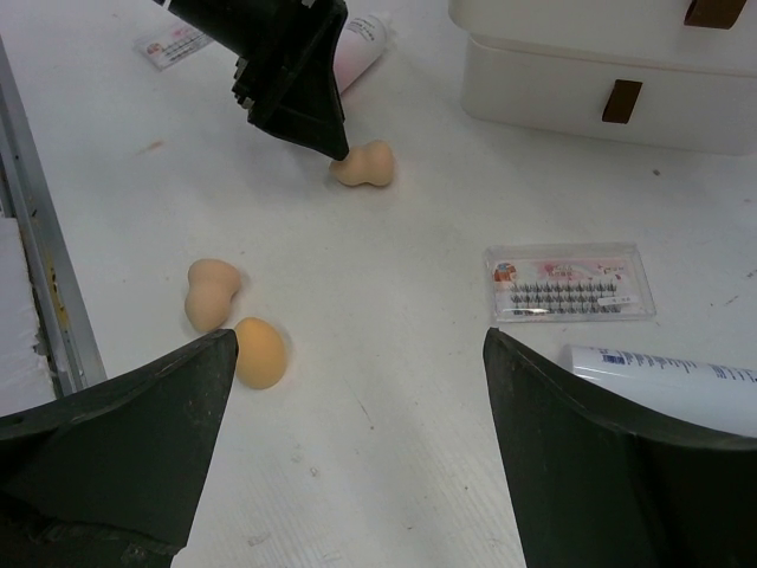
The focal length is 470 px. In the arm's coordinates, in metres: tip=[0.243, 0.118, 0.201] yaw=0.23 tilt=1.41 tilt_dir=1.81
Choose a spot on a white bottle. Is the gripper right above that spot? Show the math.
White bottle: pixel (707, 395)
Going straight down, the gripper lands at: (382, 454)
Offset right in the picture ≈ 0.197 m
Offset up in the picture ≈ 0.024 m
Picture right, in the arm's axes = (cos(yaw), sin(yaw)) = (cos(0.23), sin(0.23)) = (0.974, 0.228)
Picture up, in the arm's axes = (-sin(yaw), cos(yaw)) = (-0.228, 0.974)
Move = offset right · picture right + offset up · picture up = 0.197 · (0.974, 0.228) + 0.024 · (-0.228, 0.974) = (0.186, 0.068) m
Goal = tip + move = (0.243, 0.118) + (0.186, 0.068) = (0.429, 0.186) m
Distance to move = √(0.186² + 0.068²) = 0.198 m
Lined up (within 0.02 m)? 0.198 ≥ 0.02, so no
